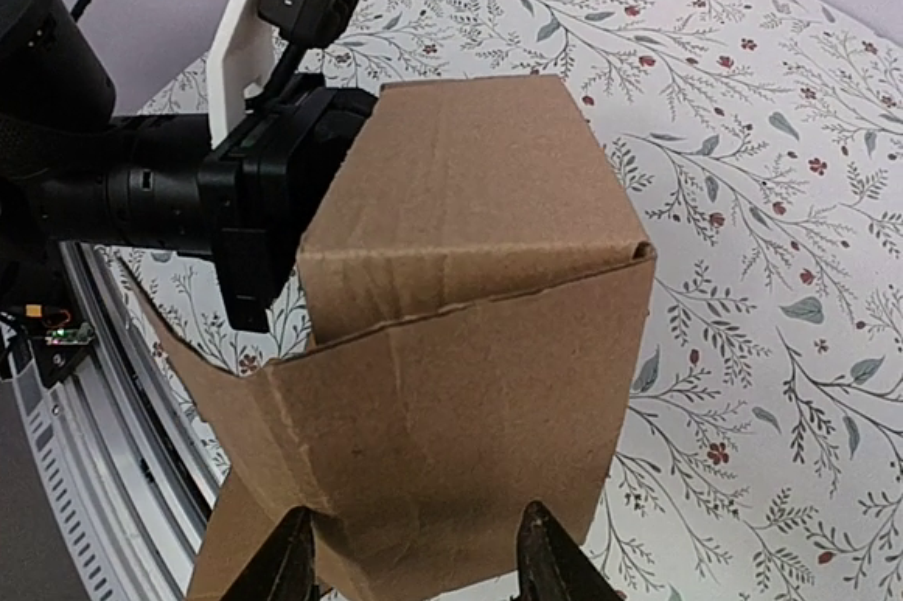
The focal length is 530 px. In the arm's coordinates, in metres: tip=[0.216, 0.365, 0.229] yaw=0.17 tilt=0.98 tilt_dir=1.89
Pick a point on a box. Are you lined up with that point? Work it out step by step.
Box: pixel (476, 255)
Where the gripper would land if it went straight down: (422, 529)
Error right in the picture ≈ 0.018 m
Error up in the picture ≈ 0.041 m
Picture right, in the arm's axes = (cos(yaw), sin(yaw)) = (cos(0.17), sin(0.17)) = (0.986, 0.169)
Picture up, in the arm's axes = (-sin(yaw), cos(yaw)) = (-0.169, 0.986)
Move = error right × picture right + error up × picture up = 0.018 × (0.986, 0.169) + 0.041 × (-0.169, 0.986) = (0.011, 0.043) m
Goal = tip + move = (0.216, 0.365) + (0.011, 0.043) = (0.227, 0.408) m
Length of the move = √(0.011² + 0.043²) = 0.044 m
Lined up (within 0.02 m)? 0.044 ≥ 0.02, so no
